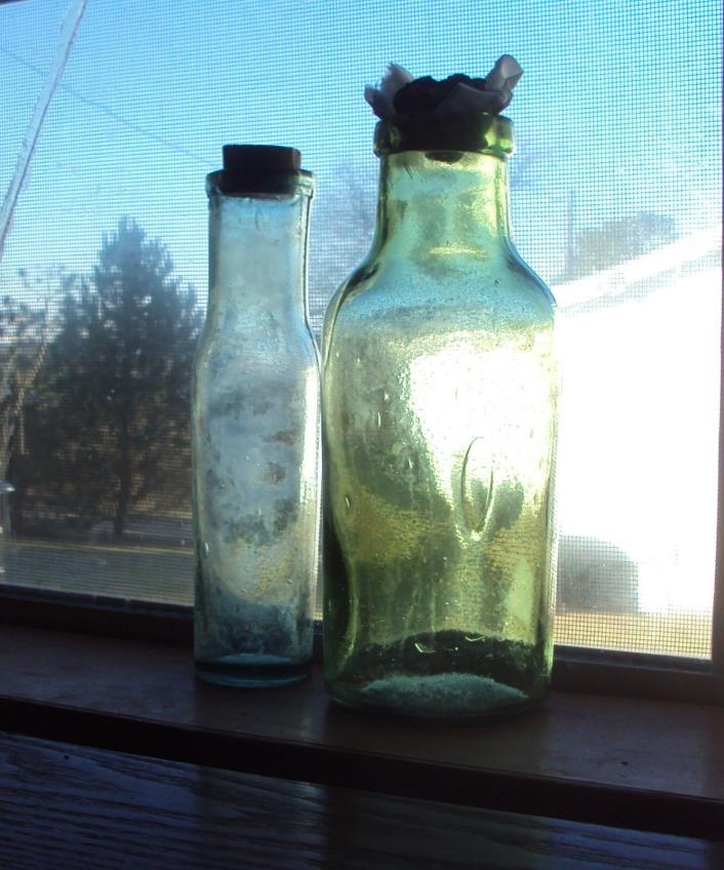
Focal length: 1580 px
If I'm looking through this camera, how far away is the black cork stopper @ x=258, y=169, in centimetres? Leave out the unit.
Answer: 46.0
In this picture, how far from the camera is the green glass bottle @ x=441, y=441, in centimetres? Leave out the unit.
Answer: 43.1
Give me the depth of the point at x=720, y=282. (in centimetres) Leave out the unit.
Answer: 45.9
Checking: how far is the point at x=495, y=241 from my camera right now, in centimetres? Leave out the unit.
Answer: 43.8
